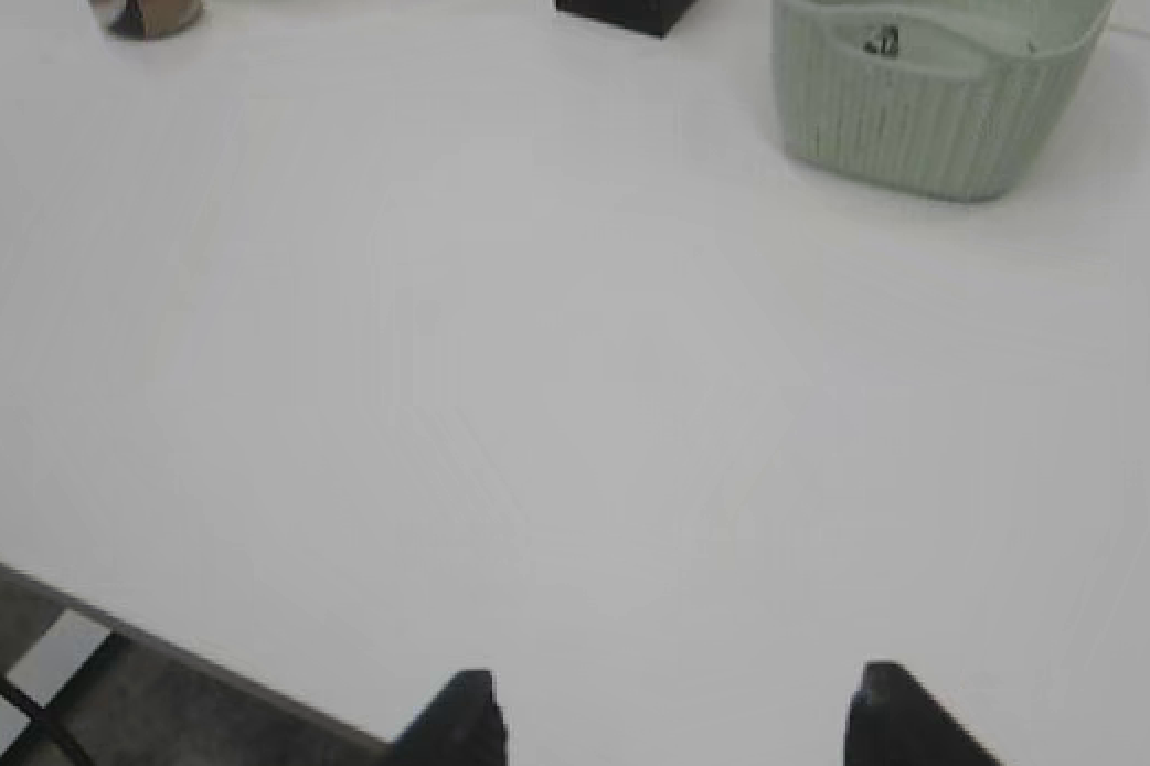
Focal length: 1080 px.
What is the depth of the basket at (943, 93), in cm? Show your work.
True span ≈ 13.6 cm
Edge pixels: (775, 92), (1071, 92)
Span in the image = 1071 - 775 = 296 px
Depth = focal length * true span / span in the image = 1080 * 13.6 / 296 = 49.6 cm
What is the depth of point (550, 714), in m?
0.37
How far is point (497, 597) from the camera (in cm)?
39.6
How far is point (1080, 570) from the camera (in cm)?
40.8
